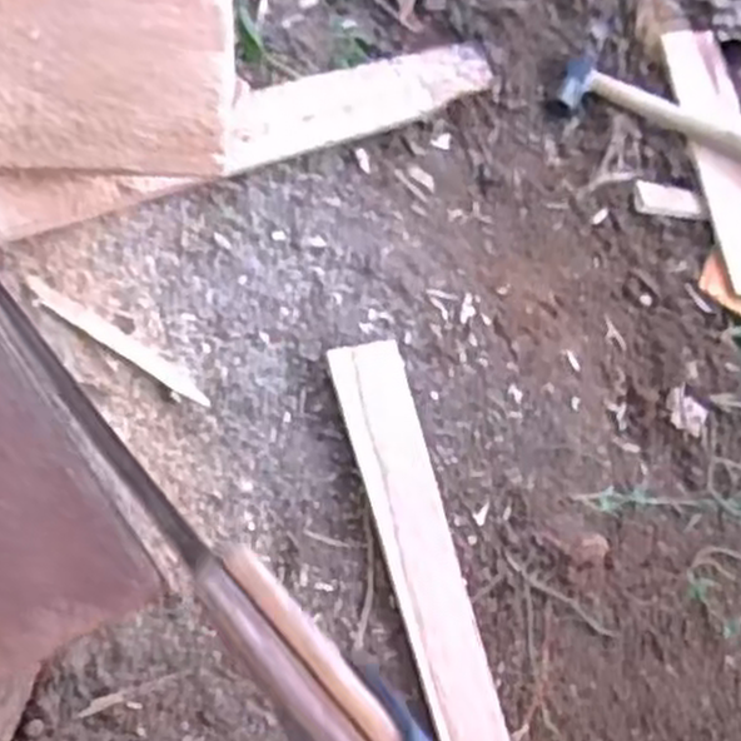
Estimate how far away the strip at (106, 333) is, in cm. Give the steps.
Endpoints: (25, 279), (208, 399)
Real size ≈ 11.0 cm
Size in pixels = sqrt((208 - 25)^2 + (399 - 279)^2) = 219 px
Focal length ≈ 1010 px
Distance = focal length * real size / size in pixels = 1010 * 11.0 / 219 = 50.7 cm
